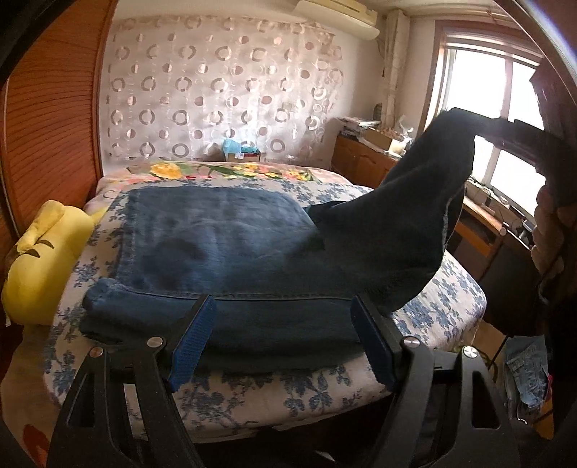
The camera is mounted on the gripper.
what is distance of the spot at 299,237 to the camera
In centimetres, please. Return JSON.
Answer:
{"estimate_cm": 29.1}
If I'm looking through this camera, how far away is the curtain at 216,104 in centimetres? Return JSON.
Answer:
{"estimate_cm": 167.4}
From this vantage point, how far off is the blue denim pants at 224,251 in centimetres? Return JSON.
Answer:
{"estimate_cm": 24.7}
I want the one farther from the camera, the spot at 425,97 or the floral-quilted bed at 451,288. Return JSON.
Answer:
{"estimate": "spot at 425,97"}
what depth is the spot at 284,250 at
In centimetres, please. Return JSON.
Answer:
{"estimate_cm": 26.6}
Tell which is farther away: the spot at 196,144 or the spot at 180,182. Return JSON.
Answer:
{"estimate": "spot at 196,144"}
What's the camera's distance to the spot at 117,167 in centimetres? Return JSON.
Answer:
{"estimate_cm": 165.8}
The spot at 205,102: more than 310 centimeters from the lens or not? Return JSON.
Answer:
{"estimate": false}
